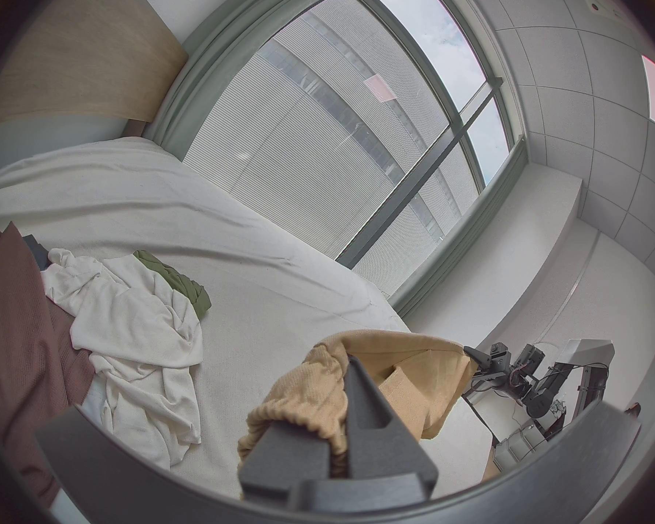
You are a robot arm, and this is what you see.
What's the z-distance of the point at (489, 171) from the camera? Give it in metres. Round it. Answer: 1.57 metres
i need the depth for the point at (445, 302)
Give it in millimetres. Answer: 1808 millimetres
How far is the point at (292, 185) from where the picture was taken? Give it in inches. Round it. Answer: 46 inches
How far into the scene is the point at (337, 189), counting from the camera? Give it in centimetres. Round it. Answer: 129 centimetres
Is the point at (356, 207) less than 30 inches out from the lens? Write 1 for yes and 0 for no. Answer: 0
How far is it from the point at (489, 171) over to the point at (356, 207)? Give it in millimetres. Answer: 1703 millimetres
